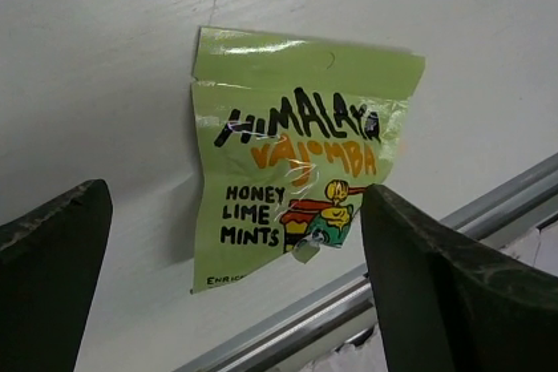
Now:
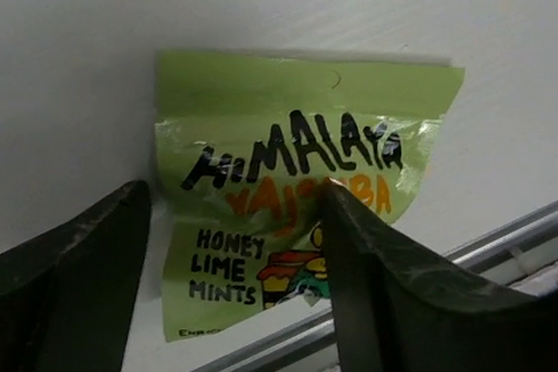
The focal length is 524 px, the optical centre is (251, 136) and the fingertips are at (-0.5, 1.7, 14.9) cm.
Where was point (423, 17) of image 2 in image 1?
[395, 16]
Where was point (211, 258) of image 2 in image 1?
[240, 206]
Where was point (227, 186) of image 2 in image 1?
[252, 142]
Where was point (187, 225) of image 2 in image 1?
[217, 182]
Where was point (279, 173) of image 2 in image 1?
[292, 132]
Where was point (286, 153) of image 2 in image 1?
[294, 118]
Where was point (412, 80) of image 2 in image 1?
[386, 66]
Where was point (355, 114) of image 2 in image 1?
[343, 94]
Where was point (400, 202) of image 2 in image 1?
[383, 168]
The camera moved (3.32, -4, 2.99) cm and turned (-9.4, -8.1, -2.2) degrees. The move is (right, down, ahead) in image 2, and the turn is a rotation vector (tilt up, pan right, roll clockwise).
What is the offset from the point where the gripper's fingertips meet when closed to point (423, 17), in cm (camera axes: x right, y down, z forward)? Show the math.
In image 1: (395, 16)
Lens distortion: small
Corrected for the turn = (395, 16) rotated by (9.4, 8.1, 2.2) degrees = (496, -80)
Disparity in y = -80 - 17 = -97 px
Pixels from centre = -80 - 136 = -216 px
Depth = (focal length × move down - pixels from centre × move ahead) / disparity = (524 × (-4) - (-216) × 2.99) / (-97) = (-2096 - (-645.84)) / (-97) = -1450.16 / (-97) = 15.0 cm
Right of the camera = (x - centre x) × depth / focal length = (423 - 251) × 15.0 / 524 = 4.9 cm
Down from the camera = (y - centre y) × depth / focal length = (17 - 136) × 15.0 / 524 = -3.4 cm
Offset = (right, down, depth) - fingertips = (4.9, -3.4, 15.0) - (-0.5, 1.7, 14.9) = (5.4, -5.1, 0.1) cm
Between the fingers? no
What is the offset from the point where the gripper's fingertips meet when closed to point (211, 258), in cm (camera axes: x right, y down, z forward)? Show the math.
In image 1: (240, 206)
Lens distortion: small
Corrected for the turn = (240, 206) rotated by (9.4, 8.1, 2.2) degrees = (313, 121)
Disparity in y = 121 - 258 = -137 px
Pixels from centre = 121 - 136 = -15 px
Depth = (focal length × move down - pixels from centre × move ahead) / disparity = (524 × (-4) - (-15) × 2.99) / (-137) = (-2096 - (-44.85)) / (-137) = -2051.15 / (-137) = 15.0 cm
Right of the camera = (x - centre x) × depth / focal length = (211 - 251) × 15.0 / 524 = -1.1 cm
Down from the camera = (y - centre y) × depth / focal length = (258 - 136) × 15.0 / 524 = 3.5 cm
Offset = (right, down, depth) - fingertips = (-1.1, 3.5, 15.0) - (-0.5, 1.7, 14.9) = (-0.6, 1.8, 0.1) cm
Between the fingers? maybe
